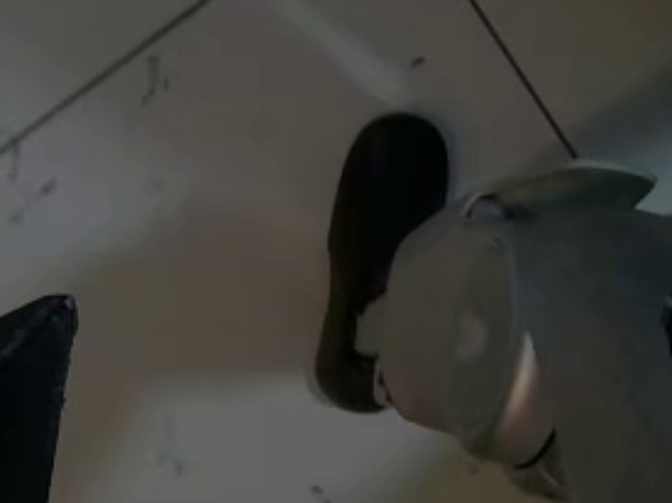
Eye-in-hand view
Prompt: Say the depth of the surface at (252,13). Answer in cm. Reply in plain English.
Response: The camera is separated from the surface at (252,13) by 60.5 centimetres.

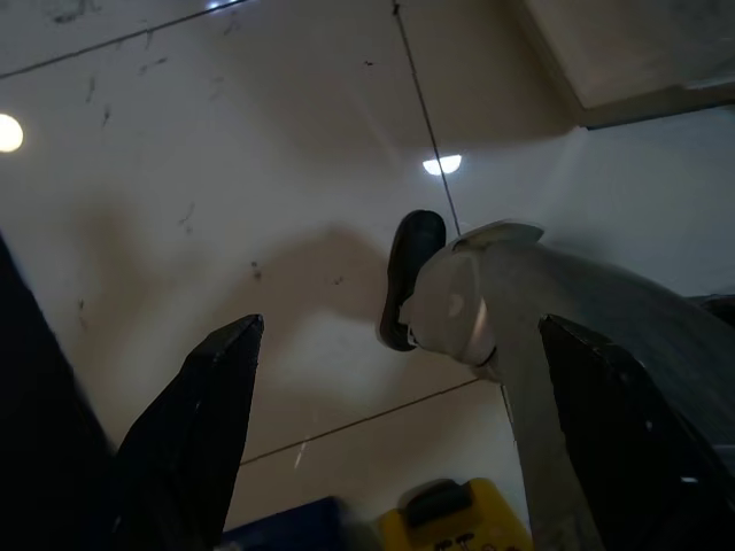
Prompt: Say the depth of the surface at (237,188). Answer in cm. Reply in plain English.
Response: The camera is separated from the surface at (237,188) by 59.0 centimetres.

